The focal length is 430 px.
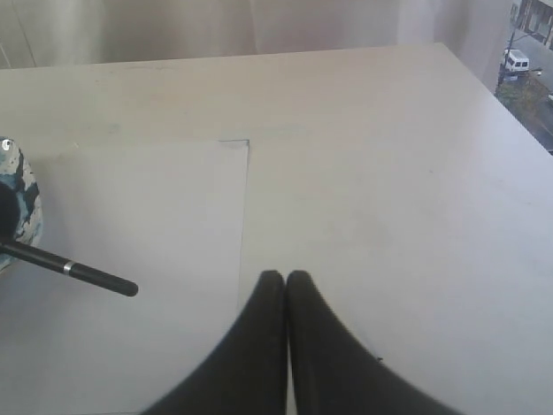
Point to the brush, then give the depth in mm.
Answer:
(75, 270), 277 mm

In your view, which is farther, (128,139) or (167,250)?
(128,139)

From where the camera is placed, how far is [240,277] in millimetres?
333

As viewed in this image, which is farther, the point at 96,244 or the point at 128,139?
the point at 128,139

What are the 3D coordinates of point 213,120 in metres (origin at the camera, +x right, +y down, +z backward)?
(-0.077, -0.106, -0.529)

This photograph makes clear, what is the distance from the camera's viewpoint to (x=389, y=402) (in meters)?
0.063

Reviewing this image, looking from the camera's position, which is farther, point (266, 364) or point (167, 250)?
point (167, 250)

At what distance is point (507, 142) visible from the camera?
18.03 inches

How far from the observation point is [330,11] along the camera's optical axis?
0.729m

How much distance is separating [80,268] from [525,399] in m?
0.272

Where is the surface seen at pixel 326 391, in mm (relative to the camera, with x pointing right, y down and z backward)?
(7, 27, -67)

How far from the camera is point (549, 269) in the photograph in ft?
1.063

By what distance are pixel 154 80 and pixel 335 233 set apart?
0.410 m

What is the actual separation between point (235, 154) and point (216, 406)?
1.360ft

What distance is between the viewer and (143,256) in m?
0.356

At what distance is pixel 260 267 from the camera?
0.340 metres

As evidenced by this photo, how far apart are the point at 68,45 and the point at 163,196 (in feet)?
1.702

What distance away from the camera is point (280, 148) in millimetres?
473
